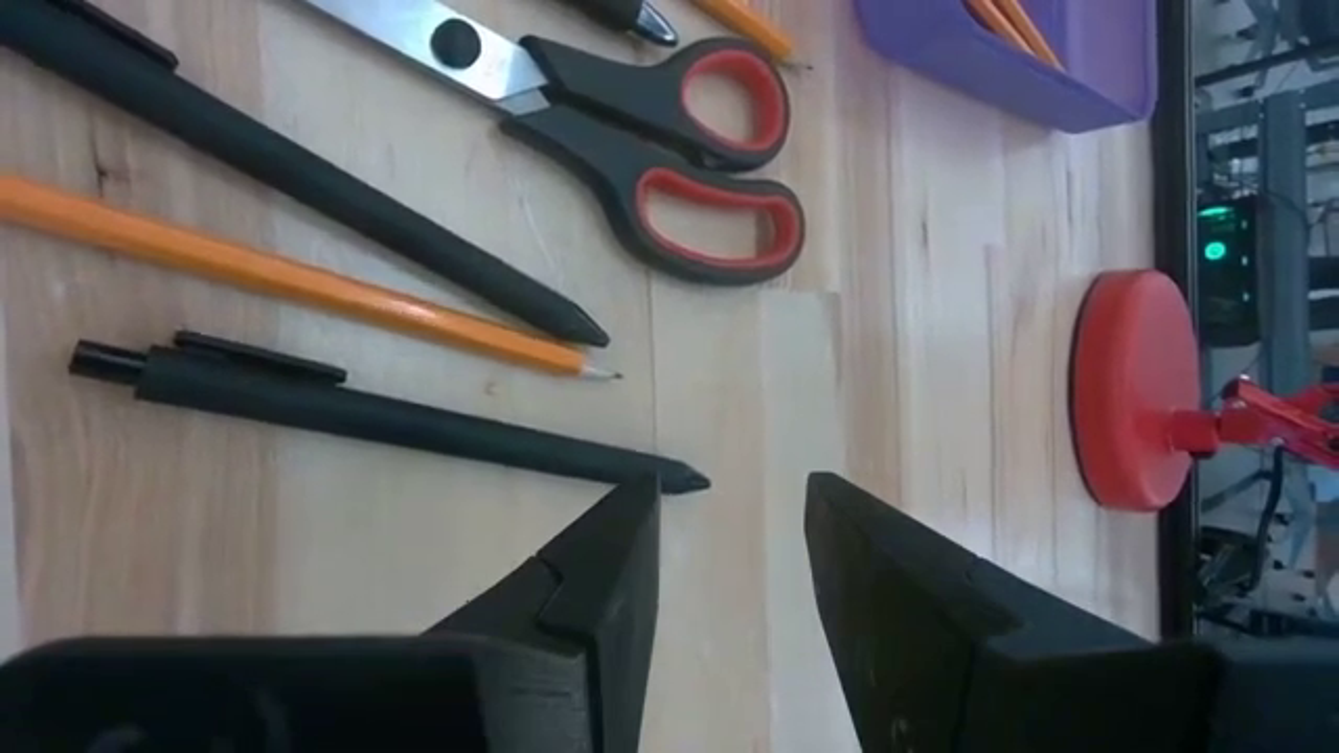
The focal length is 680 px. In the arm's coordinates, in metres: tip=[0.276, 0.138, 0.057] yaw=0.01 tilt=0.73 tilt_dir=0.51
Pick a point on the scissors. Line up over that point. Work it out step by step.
Scissors: at (670, 145)
Going straight down, the gripper lands at: (536, 450)
Error right in the picture ≈ 0.043 m
Error up in the picture ≈ 0.083 m
Picture right, in the arm's axes = (cos(yaw), sin(yaw)) = (cos(0.01), sin(0.01)) = (1.000, 0.010)
Picture up, in the arm's axes = (-sin(yaw), cos(yaw)) = (-0.010, 1.000)
Move = error right × picture right + error up × picture up = 0.043 × (1.000, 0.010) + 0.083 × (-0.010, 1.000) = (0.042, 0.083) m
New position = tip + move = (0.276, 0.138) + (0.042, 0.083) = (0.318, 0.221) m
Distance to move = √(0.042² + 0.083²) = 0.093 m
Lined up already (within 0.02 m)? 0.093 ≥ 0.02, so no
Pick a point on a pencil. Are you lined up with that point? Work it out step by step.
Pencil: at (293, 272)
Going straight down, the gripper lands at: (536, 450)
Error right in the picture ≈ -0.052 m
Error up in the picture ≈ 0.039 m
Picture right, in the arm's axes = (cos(yaw), sin(yaw)) = (cos(0.01), sin(0.01)) = (1.000, 0.010)
Picture up, in the arm's axes = (-sin(yaw), cos(yaw)) = (-0.010, 1.000)
Move = error right × picture right + error up × picture up = -0.052 × (1.000, 0.010) + 0.039 × (-0.010, 1.000) = (-0.052, 0.038) m
New position = tip + move = (0.276, 0.138) + (-0.052, 0.038) = (0.224, 0.176) m
Distance to move = √((-0.052)² + 0.038²) = 0.064 m
Lined up (within 0.02 m)? 0.064 ≥ 0.02, so no
